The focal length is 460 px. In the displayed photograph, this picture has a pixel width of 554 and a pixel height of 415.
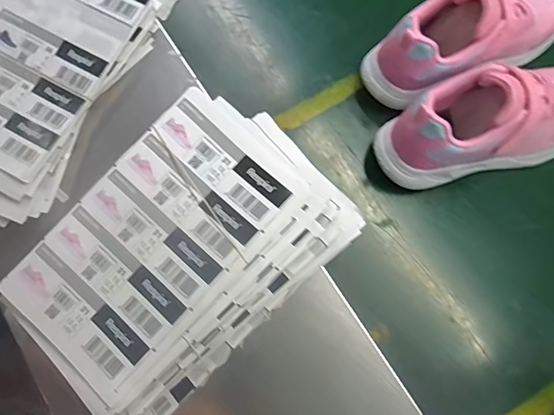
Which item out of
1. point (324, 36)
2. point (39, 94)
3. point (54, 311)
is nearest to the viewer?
point (54, 311)

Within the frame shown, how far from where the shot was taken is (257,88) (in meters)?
0.492

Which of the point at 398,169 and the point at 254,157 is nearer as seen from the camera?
the point at 254,157

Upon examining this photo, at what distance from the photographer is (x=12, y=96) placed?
413 millimetres

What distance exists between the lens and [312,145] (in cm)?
47.4

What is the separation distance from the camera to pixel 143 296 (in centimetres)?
36.2

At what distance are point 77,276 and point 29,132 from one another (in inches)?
5.83

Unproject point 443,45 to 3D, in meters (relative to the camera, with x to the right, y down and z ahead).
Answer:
(0.158, -0.157, 0.470)

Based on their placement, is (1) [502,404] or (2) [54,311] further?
(1) [502,404]

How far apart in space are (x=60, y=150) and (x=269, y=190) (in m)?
0.199

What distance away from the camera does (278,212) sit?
38.4 centimetres

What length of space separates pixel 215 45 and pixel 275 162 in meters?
0.179

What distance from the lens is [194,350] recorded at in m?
0.357

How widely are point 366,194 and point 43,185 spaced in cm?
31.0

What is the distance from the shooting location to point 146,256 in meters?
0.369

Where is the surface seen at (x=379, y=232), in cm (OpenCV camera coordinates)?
(9.8, 2.5, 46.2)

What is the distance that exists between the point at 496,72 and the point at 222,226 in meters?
0.263

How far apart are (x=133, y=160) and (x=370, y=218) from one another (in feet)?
0.773

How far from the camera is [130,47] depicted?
0.442 metres

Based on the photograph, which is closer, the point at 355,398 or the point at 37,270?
the point at 37,270

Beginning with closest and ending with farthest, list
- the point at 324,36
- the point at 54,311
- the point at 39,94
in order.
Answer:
the point at 54,311, the point at 39,94, the point at 324,36

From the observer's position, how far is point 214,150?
0.393 metres

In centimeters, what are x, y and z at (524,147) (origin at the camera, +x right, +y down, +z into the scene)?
(22.3, -5.4, 45.0)
